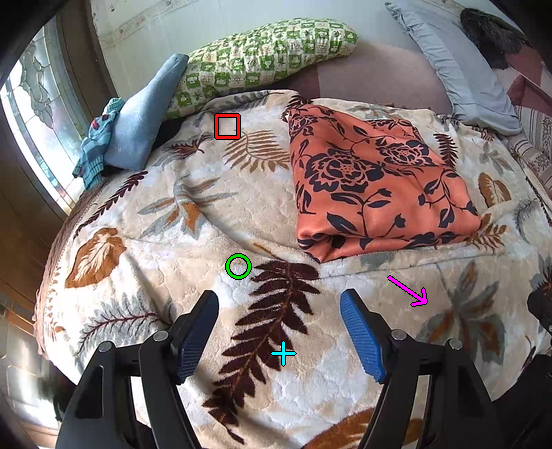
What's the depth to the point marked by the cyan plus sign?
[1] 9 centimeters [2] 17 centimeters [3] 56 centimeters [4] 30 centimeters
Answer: 2
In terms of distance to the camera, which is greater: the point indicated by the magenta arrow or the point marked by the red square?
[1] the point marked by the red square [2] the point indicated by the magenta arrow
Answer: 1
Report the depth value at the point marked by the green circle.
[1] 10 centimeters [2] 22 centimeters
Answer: 2
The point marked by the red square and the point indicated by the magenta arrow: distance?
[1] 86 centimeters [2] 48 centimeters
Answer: 2
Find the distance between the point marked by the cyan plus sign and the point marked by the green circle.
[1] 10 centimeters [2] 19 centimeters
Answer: 1
